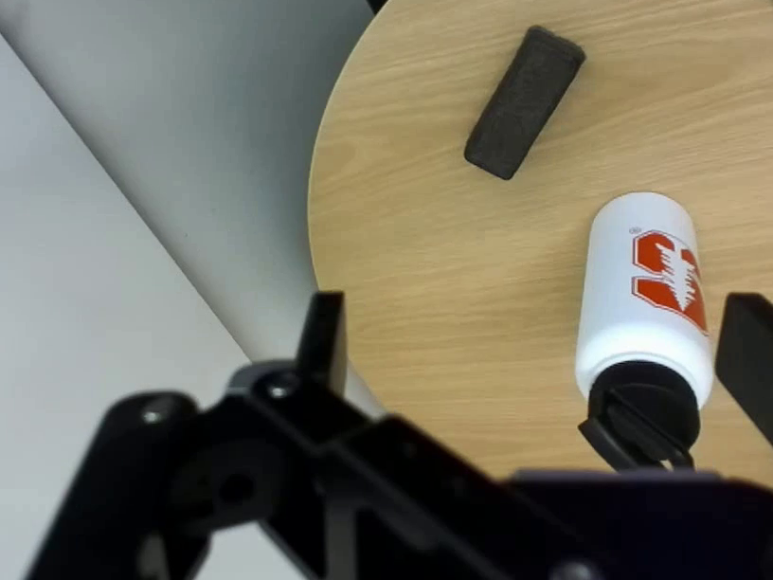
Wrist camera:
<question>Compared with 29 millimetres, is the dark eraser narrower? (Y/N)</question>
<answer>N</answer>
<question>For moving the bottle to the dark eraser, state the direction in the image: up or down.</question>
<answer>up</answer>
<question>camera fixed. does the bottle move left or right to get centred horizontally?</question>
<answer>left</answer>
